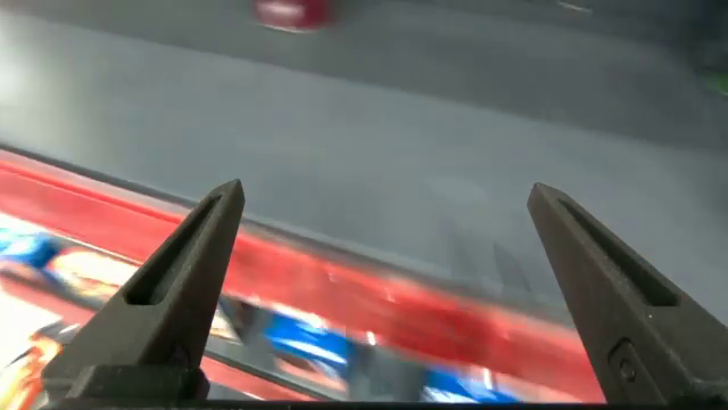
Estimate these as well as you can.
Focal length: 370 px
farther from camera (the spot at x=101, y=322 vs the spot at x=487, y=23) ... spot at x=487, y=23
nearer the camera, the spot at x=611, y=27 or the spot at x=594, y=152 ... spot at x=594, y=152
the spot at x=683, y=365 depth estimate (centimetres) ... 6.5
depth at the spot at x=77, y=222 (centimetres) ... 21.6
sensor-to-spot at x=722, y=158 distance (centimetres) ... 22.9
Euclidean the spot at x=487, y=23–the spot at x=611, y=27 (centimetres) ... 10.9
